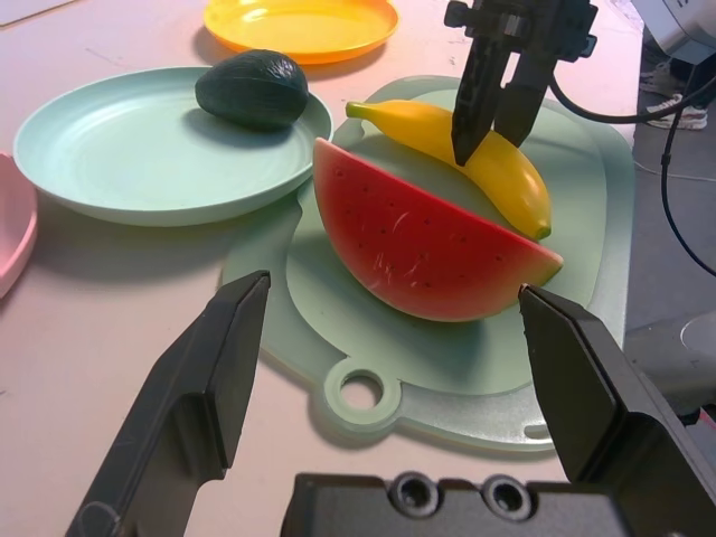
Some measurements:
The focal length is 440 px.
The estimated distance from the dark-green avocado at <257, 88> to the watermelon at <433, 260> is one hundred eighty-nine millimetres.
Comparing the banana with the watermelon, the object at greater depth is the banana.
